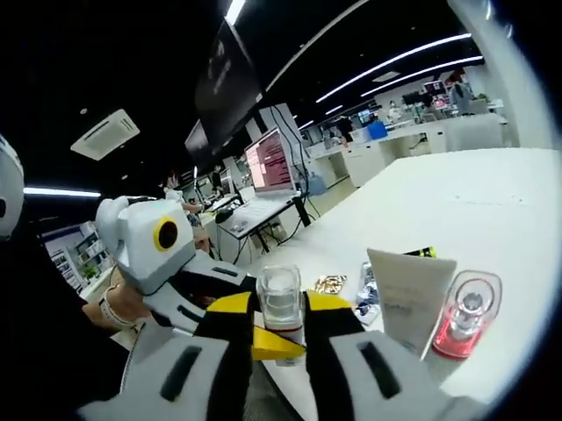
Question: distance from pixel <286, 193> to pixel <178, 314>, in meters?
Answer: about 0.566 meters

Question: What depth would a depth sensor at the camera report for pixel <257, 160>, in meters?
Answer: about 0.761 meters

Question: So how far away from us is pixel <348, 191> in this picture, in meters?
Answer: about 2.993 meters

